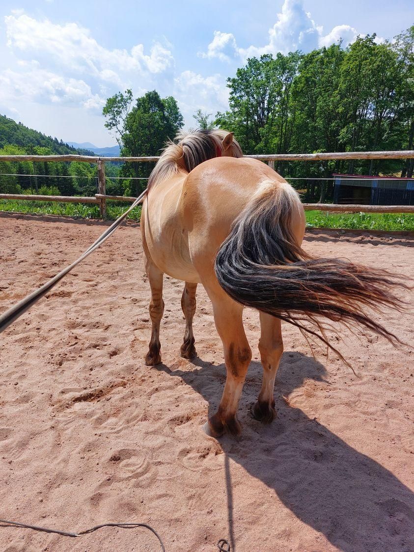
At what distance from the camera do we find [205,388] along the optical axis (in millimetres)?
2629

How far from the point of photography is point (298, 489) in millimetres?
1730

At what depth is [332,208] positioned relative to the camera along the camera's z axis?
7.73m

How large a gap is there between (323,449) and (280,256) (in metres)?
1.28

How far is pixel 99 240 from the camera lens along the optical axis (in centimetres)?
222

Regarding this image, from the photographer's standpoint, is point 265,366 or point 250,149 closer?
point 265,366

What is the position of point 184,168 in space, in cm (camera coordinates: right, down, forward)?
(-19, -92, 282)

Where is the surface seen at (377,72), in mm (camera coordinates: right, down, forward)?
(12937, -15453, 24906)

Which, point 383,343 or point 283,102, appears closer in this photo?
point 383,343

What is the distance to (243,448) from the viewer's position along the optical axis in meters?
2.02

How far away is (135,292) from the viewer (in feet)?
14.6

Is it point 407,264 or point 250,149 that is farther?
point 250,149

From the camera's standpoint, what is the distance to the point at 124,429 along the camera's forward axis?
219 cm

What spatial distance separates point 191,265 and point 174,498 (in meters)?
1.34

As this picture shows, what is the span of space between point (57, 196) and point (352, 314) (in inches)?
405

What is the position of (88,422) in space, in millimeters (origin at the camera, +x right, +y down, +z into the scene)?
(-814, 1005, 2256)

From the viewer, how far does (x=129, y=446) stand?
2045 mm

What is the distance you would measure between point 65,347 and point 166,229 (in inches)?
68.1

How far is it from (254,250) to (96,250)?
539cm

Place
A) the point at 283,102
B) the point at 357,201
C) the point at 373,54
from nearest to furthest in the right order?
the point at 357,201 < the point at 373,54 < the point at 283,102

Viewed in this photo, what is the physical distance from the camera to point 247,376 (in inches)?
110

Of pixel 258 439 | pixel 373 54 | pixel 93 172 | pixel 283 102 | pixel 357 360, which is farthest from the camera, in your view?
pixel 93 172

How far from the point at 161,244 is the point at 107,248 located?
4394 mm
